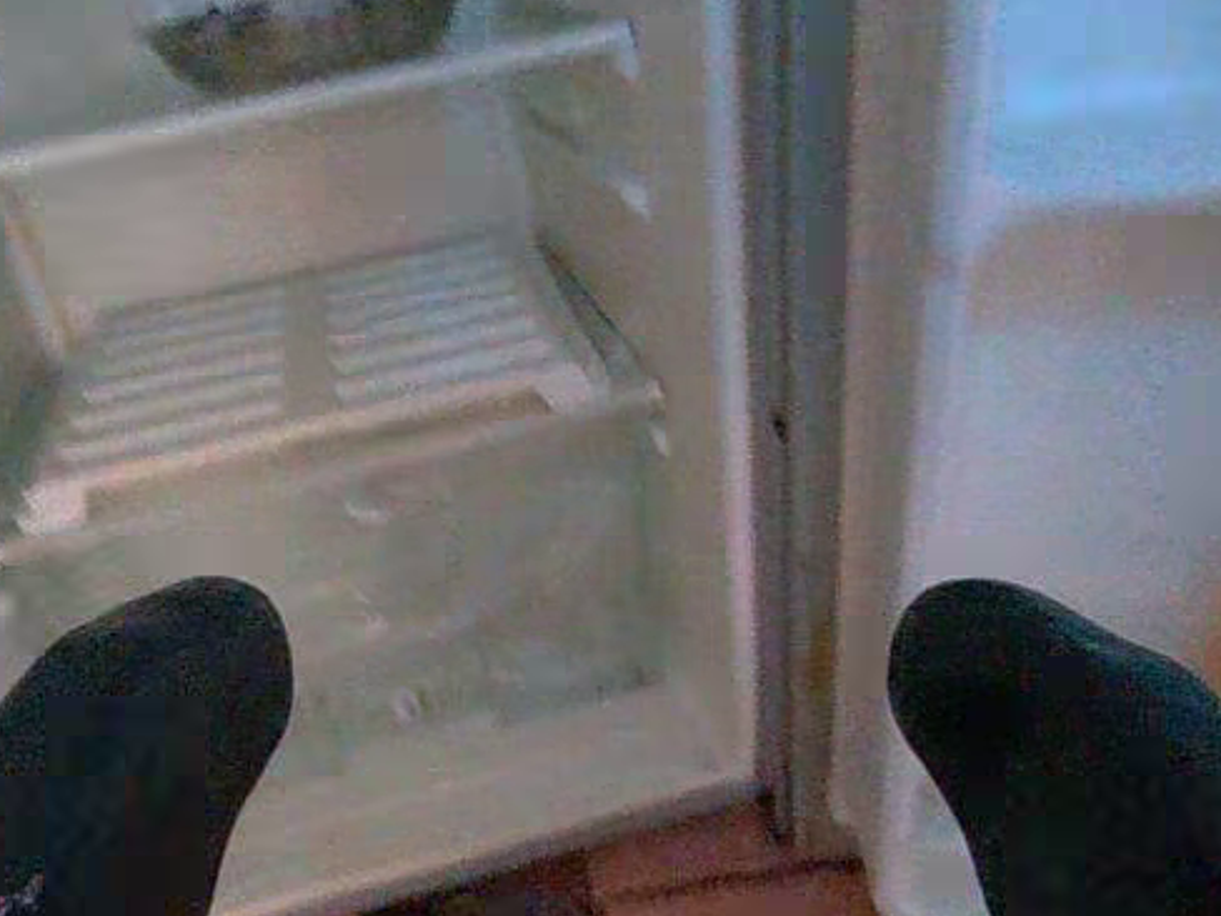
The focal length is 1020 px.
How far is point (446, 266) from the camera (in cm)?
64.1
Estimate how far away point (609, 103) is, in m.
0.49
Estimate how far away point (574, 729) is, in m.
0.66
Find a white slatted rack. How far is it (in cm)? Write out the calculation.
Pixel: (429, 336)
Opposite edges: (46, 431), (567, 309)
Size in the image = √((567 − 46)² + (431 − 309)²) = 535 px
Actual size ≈ 29.5 cm
Distance = focal length × actual size / size in the image = 1020 × 29.5 / 535 = 56.2 cm
